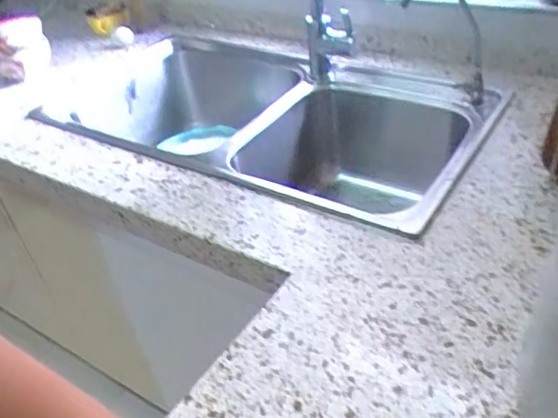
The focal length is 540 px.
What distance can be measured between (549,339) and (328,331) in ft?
0.640

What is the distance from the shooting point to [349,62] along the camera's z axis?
93.1 cm

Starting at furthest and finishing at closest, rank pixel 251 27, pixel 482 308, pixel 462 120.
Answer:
pixel 251 27 > pixel 462 120 > pixel 482 308

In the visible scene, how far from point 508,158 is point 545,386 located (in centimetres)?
37.1

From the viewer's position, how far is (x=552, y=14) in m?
0.993

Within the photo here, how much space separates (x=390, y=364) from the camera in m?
0.491

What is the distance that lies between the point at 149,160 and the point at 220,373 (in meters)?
0.399

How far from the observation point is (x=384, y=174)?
1.064 m

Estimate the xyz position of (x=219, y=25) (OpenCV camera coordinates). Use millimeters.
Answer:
(-132, -408, 1201)

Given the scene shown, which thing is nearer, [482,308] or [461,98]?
[482,308]

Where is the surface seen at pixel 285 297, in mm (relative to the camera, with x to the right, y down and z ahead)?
(7, 92, 568)

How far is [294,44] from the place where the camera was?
102.0 centimetres

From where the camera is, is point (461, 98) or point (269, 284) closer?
point (269, 284)

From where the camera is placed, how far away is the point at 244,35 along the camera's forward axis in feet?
3.673

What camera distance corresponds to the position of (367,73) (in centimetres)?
95.5

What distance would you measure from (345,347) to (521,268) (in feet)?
0.693

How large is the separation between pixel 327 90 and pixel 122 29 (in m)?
0.522

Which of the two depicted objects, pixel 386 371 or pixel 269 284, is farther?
pixel 269 284

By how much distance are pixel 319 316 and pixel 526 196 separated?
1.021 feet

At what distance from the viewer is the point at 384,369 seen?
1.599 feet

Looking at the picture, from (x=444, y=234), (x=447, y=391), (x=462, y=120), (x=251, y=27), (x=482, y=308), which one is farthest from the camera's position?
(x=251, y=27)

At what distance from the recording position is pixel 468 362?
1.588 ft

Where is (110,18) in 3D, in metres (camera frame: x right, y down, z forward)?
(-0.365, -0.414, 1.177)
